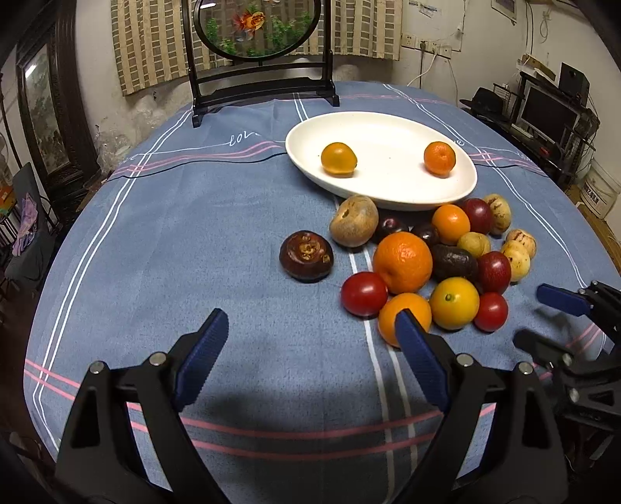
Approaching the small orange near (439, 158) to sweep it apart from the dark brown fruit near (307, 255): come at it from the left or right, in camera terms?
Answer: left
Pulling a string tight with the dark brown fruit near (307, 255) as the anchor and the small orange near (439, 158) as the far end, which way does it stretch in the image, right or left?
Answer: right
